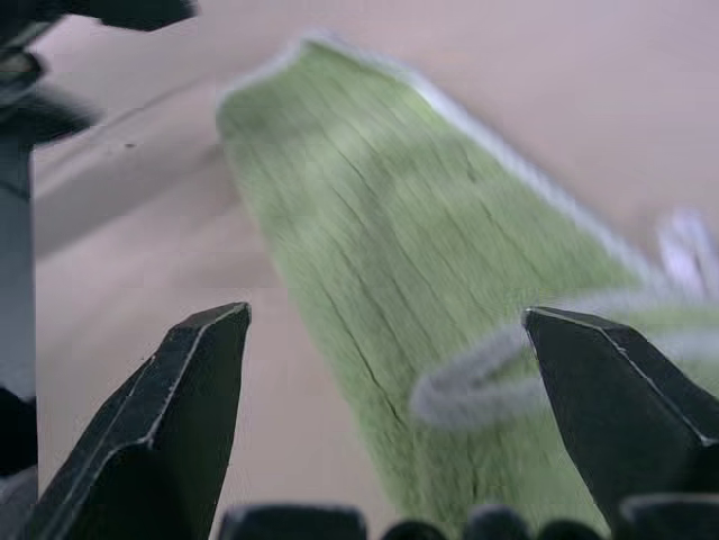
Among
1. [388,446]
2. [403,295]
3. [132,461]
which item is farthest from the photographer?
[403,295]

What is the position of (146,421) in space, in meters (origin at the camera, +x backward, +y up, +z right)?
(-0.059, -0.020, -0.028)

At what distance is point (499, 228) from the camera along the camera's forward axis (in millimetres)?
184

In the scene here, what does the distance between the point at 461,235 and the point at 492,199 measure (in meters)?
0.023

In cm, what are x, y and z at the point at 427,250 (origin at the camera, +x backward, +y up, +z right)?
(-18.8, 0.8, 3.1)

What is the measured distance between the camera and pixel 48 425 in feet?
0.620

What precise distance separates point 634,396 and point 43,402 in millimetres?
226

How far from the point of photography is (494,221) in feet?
0.612

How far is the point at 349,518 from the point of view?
0.171 feet

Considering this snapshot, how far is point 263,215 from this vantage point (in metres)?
0.224

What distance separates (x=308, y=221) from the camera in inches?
8.43

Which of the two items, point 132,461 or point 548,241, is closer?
point 132,461

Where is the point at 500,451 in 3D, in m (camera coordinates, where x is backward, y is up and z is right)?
(-0.136, -0.056, 0.045)

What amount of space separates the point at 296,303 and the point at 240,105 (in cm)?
16.1

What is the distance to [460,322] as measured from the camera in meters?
0.166

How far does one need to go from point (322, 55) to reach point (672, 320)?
0.247 meters

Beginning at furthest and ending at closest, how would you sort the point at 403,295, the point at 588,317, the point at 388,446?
1. the point at 403,295
2. the point at 388,446
3. the point at 588,317

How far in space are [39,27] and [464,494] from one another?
0.254 meters

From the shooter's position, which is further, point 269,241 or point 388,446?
point 269,241

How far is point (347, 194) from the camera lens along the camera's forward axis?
217 mm

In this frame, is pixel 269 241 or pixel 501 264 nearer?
pixel 501 264

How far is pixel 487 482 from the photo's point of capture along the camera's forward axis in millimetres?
132

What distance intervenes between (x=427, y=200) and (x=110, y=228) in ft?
0.589
